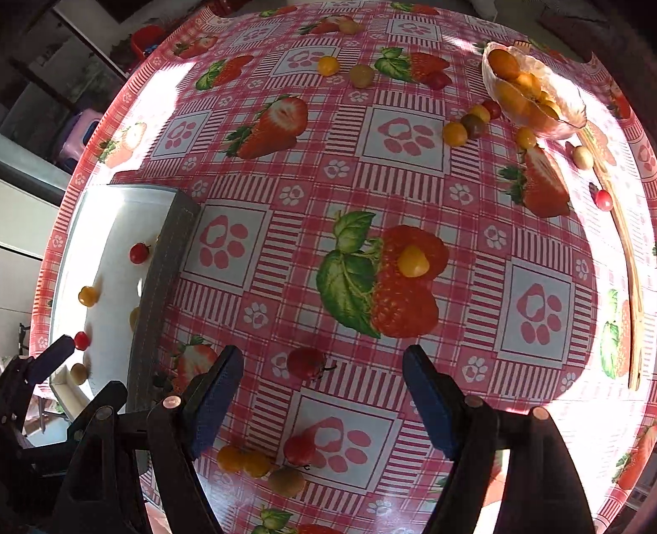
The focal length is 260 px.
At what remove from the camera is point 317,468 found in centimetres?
14.1

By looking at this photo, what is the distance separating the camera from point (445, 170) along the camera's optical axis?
176 mm

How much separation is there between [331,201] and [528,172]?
17.6cm

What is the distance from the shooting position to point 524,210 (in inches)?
6.21

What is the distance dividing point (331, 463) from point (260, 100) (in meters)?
0.334

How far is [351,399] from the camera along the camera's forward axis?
0.495 feet

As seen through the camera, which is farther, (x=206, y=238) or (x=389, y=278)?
(x=206, y=238)

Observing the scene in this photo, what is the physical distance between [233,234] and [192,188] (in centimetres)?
7.8

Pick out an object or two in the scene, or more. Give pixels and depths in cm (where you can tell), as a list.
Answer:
- glass bowl (572,115)
- worktop (412,185): 17.7 cm
- red tomato (305,363): 14.5 cm

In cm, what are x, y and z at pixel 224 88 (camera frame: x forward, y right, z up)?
(24.9, -12.8, 22.8)

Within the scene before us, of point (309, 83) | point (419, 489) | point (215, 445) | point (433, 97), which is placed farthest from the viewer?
point (309, 83)

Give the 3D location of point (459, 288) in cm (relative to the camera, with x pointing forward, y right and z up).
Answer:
(15.5, 8.7, -1.3)

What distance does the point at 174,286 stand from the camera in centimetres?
19.2

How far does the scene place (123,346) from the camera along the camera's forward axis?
0.185 metres

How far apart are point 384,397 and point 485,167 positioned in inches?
7.48

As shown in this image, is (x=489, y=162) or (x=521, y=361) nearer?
(x=521, y=361)

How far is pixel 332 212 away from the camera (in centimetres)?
18.2

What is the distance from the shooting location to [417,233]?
169 millimetres
